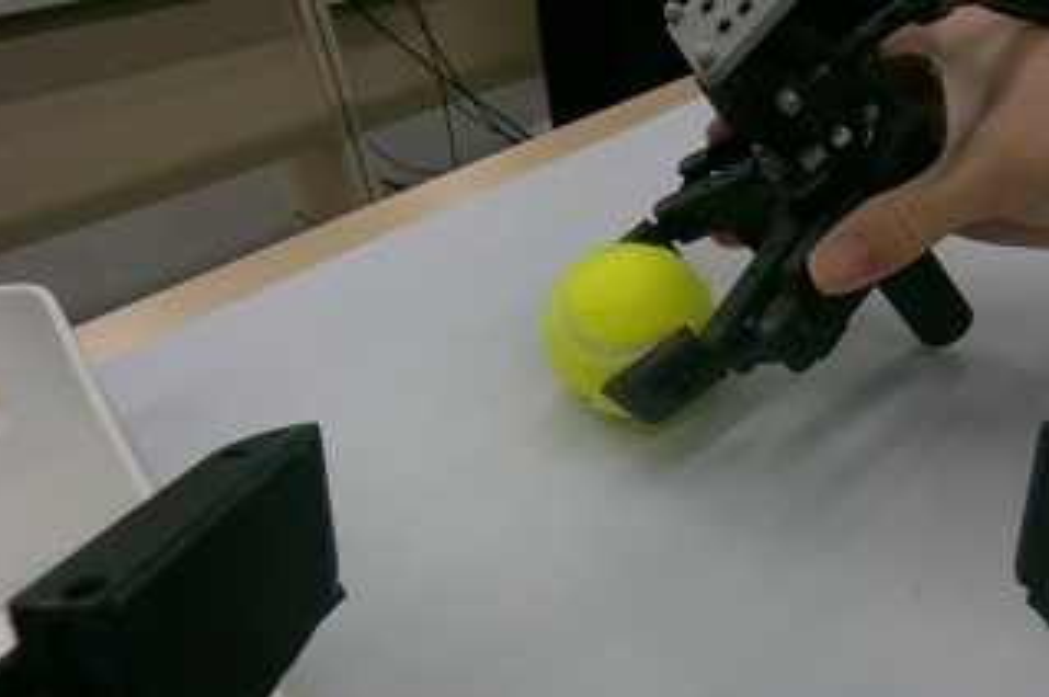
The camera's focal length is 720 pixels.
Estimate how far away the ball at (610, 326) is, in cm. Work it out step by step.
Actual size ≈ 6.3 cm
Edge pixels: (565, 382), (674, 250)
Size in the image = √((674 − 565)² + (382 − 250)²) = 171 px
Distance = focal length × actual size ÷ size in the image = 720 × 6.3 ÷ 171 = 26.5 cm
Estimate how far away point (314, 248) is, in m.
0.478
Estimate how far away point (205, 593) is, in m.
0.065
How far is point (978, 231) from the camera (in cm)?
26.2
